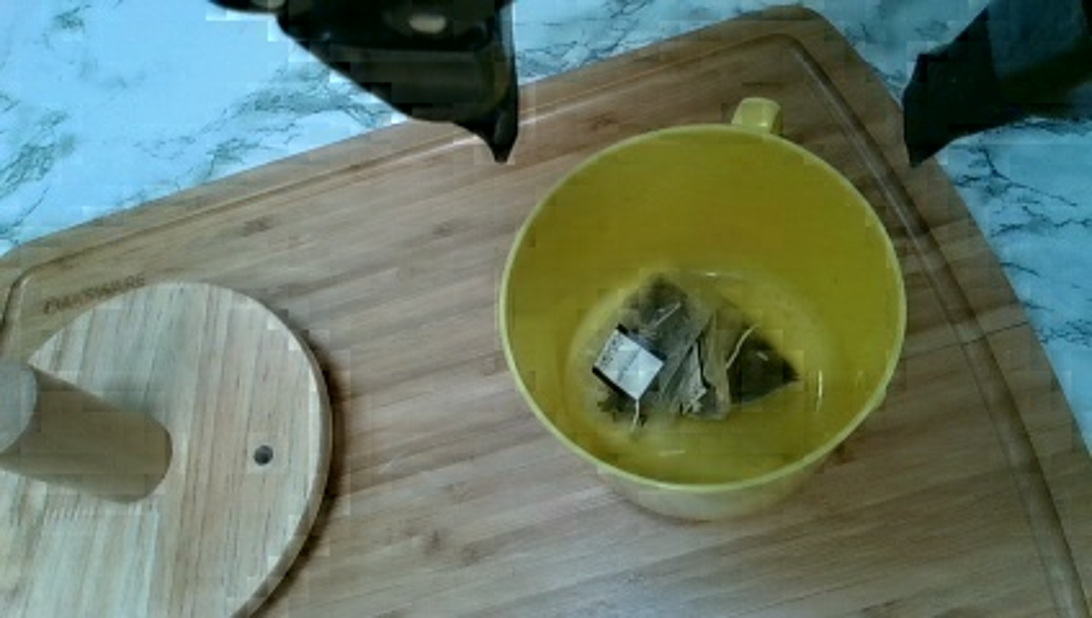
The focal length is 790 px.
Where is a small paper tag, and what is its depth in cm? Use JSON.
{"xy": [627, 366], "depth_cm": 26.5}
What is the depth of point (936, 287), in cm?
28.9
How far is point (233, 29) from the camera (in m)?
0.437
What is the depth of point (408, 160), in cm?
35.5
